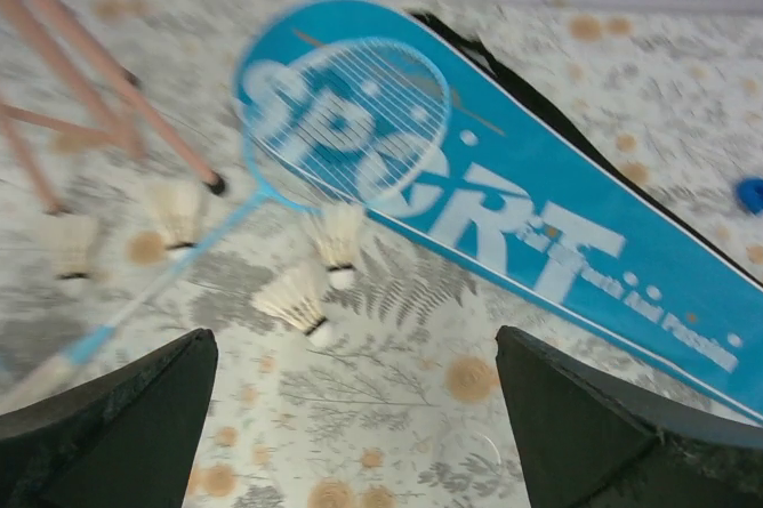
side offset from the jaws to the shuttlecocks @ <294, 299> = 5.8 centimetres left
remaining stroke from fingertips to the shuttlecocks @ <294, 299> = 19.7 centimetres
